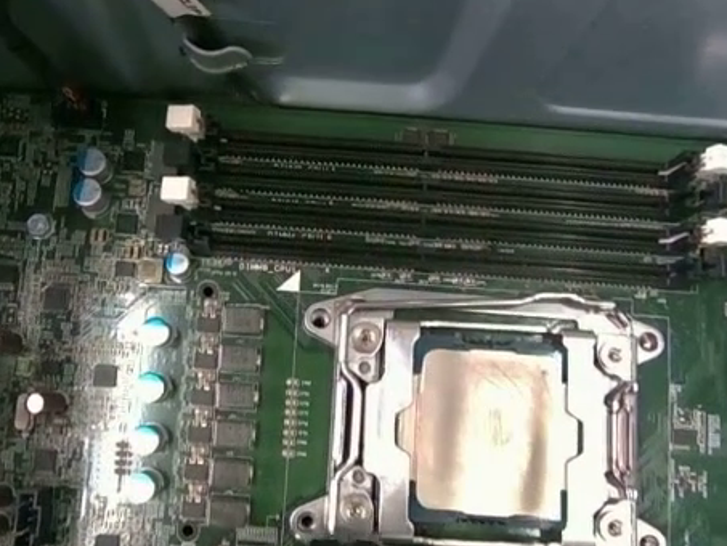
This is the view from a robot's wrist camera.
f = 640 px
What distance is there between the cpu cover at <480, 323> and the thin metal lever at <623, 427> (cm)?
Somewhere around 4.8 centimetres.
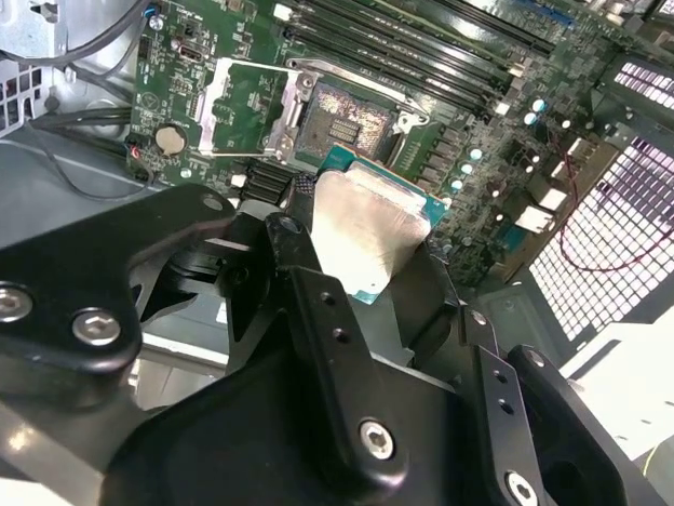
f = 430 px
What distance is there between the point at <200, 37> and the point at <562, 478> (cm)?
Somewhere around 28.8 centimetres.
